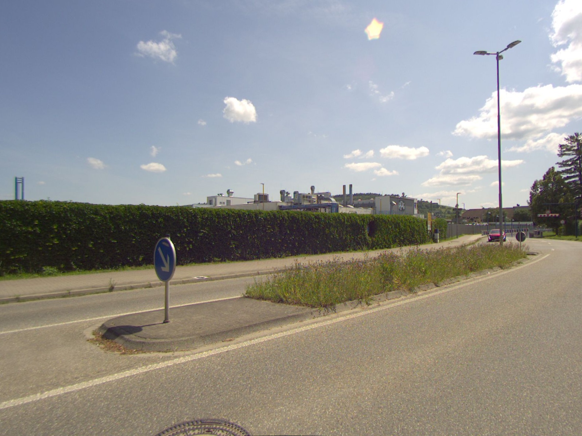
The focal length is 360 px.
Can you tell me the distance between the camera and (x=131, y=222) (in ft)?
44.1

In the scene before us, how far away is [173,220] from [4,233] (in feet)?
17.7

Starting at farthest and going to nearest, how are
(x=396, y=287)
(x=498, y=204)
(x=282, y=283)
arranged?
(x=498, y=204)
(x=396, y=287)
(x=282, y=283)

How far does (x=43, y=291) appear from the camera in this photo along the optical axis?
28.3ft

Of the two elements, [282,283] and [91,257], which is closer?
[282,283]

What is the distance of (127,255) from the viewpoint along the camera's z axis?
13.4 meters

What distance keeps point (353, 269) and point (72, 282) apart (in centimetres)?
769

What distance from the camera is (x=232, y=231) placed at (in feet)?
53.9

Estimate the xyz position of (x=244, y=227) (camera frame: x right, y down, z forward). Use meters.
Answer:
(-2.21, 0.47, 17.00)

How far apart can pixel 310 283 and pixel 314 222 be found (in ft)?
44.5

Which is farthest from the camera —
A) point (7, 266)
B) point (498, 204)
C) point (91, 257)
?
point (498, 204)

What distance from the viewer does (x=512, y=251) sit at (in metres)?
14.7

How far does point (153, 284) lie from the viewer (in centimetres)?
1035

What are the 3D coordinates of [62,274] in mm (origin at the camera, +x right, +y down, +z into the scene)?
(-7112, 1703, 11091)

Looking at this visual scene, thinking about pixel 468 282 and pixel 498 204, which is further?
pixel 498 204

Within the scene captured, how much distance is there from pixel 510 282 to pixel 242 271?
8.13 m

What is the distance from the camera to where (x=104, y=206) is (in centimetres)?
1294

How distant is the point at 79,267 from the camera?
1238cm

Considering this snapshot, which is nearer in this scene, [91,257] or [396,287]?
[396,287]

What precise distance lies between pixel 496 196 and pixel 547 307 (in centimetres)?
1344

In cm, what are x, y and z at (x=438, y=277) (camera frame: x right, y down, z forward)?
(371, 145, 904)

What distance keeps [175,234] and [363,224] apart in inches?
555

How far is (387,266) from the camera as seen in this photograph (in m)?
8.27
